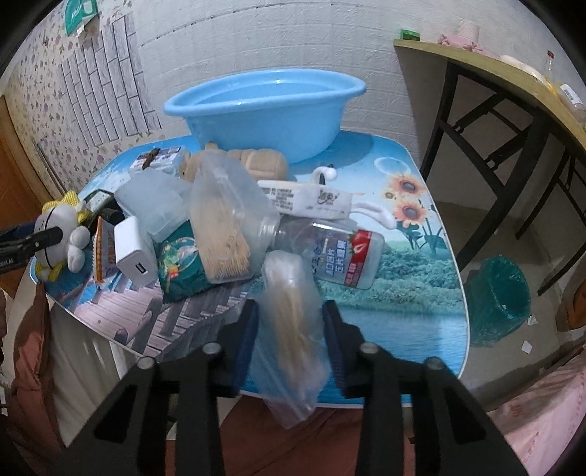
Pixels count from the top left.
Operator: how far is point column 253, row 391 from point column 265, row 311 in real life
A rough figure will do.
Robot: About 2 inches, straight-line.
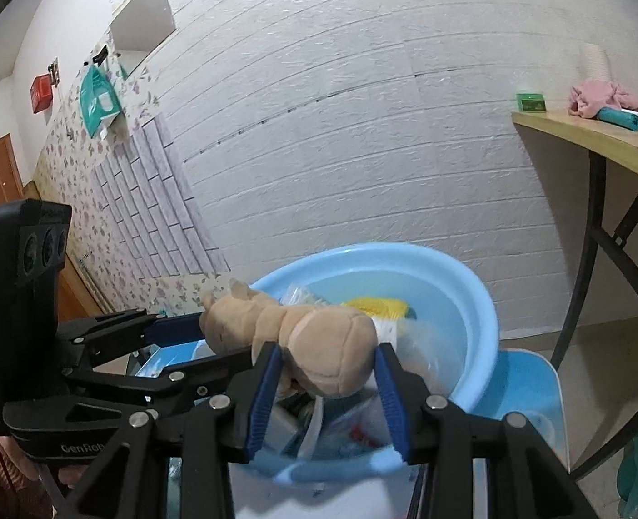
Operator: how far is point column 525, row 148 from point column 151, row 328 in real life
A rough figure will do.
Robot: About 28 inches, straight-line.
